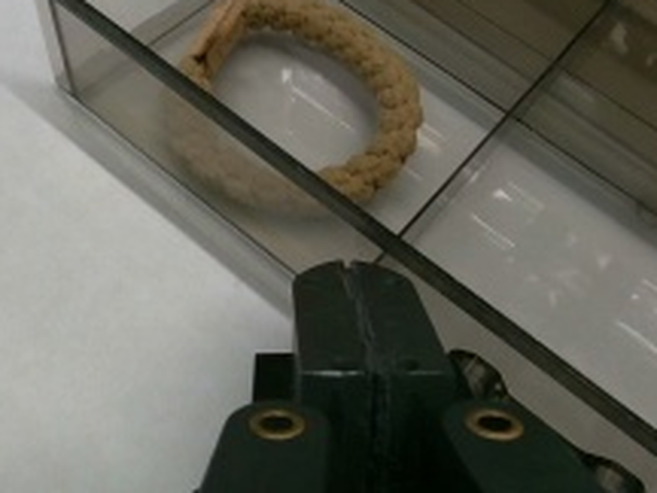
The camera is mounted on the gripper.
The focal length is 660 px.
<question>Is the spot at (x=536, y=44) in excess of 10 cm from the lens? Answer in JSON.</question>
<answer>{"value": true}</answer>
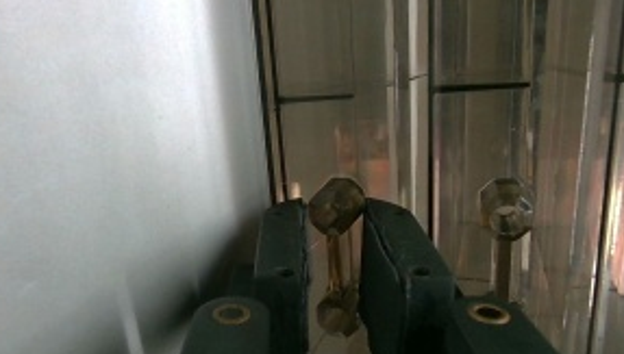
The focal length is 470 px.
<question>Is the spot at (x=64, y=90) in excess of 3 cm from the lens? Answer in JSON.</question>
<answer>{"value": true}</answer>
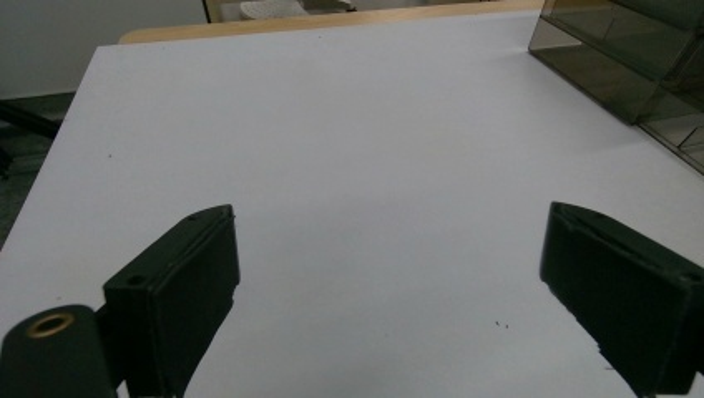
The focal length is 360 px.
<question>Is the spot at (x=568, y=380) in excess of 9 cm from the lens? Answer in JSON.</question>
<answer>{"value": true}</answer>
